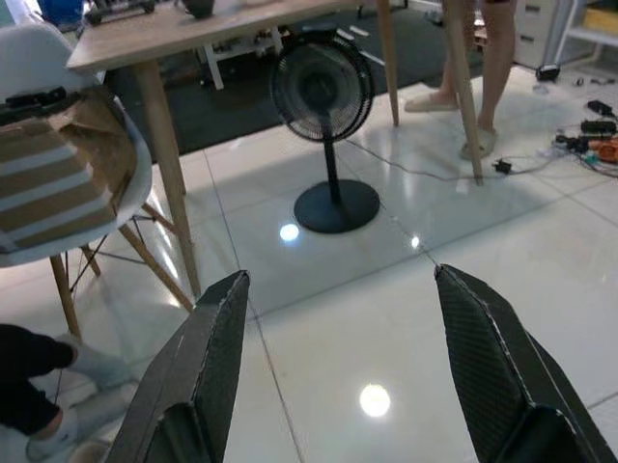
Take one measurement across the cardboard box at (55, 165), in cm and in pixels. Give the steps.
Actual span ≈ 24.6 cm
Edge pixels: (41, 119), (77, 232)
Span in the image = √((77 − 41)² + (232 − 119)²) = 119 px
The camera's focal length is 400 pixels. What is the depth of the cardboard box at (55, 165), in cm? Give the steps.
Distance = focal length × actual span ÷ span in the image = 400 × 24.6 ÷ 119 = 82.7 cm
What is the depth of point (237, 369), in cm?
9.6
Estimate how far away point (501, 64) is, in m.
1.45
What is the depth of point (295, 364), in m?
1.00
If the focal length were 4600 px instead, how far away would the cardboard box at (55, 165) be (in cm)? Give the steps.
Distance = focal length × actual span ÷ span in the image = 4600 × 24.6 ÷ 119 = 950.9 cm
